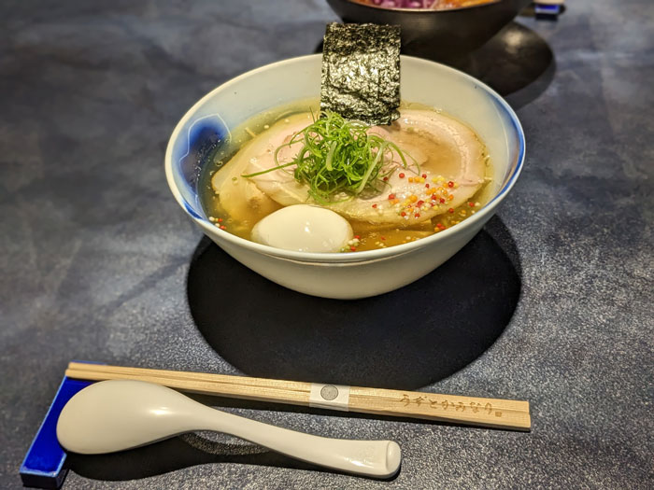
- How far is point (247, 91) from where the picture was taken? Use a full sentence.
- From where the picture was taken, point (247, 91) is about 0.497 metres away.
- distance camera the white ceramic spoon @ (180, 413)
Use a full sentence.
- The z-distance from the camera to the white ceramic spoon @ (180, 413) is 0.370 metres.
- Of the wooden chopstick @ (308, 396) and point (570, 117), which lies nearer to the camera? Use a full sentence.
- The nearer to the camera, of the wooden chopstick @ (308, 396) and point (570, 117), is the wooden chopstick @ (308, 396).
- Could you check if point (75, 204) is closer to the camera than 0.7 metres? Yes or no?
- yes
